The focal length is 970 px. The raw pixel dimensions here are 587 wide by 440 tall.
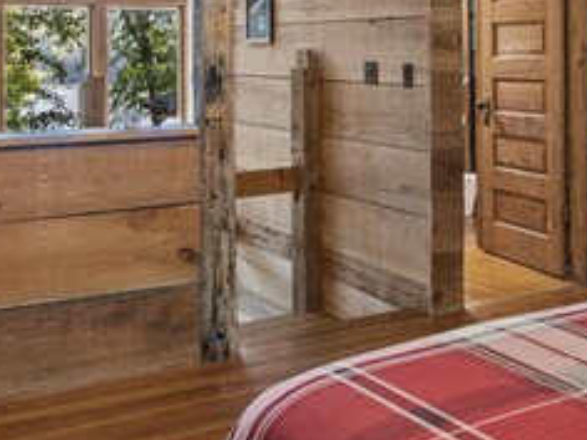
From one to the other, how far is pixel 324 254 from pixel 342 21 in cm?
111

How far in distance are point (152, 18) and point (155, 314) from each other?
4.98 metres

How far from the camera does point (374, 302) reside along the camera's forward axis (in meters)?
4.29

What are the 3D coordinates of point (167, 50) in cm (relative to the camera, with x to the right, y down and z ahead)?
(-102, -139, 784)

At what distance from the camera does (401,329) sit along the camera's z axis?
372 cm

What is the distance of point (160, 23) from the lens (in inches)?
306

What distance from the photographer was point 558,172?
4.50 m

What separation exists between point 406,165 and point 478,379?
2875 millimetres

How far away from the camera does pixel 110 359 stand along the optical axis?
317 cm

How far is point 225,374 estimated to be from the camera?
3.21m

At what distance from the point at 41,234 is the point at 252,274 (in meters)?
2.46

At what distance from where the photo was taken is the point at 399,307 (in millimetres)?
4080

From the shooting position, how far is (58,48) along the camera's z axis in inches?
295

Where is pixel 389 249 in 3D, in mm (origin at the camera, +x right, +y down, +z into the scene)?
(410, 123, 4141)

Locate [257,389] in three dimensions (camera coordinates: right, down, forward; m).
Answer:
(-0.11, 0.52, 3.07)

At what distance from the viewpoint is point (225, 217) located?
3.30 meters

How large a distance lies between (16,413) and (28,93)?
195 inches

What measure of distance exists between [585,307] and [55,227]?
6.58ft
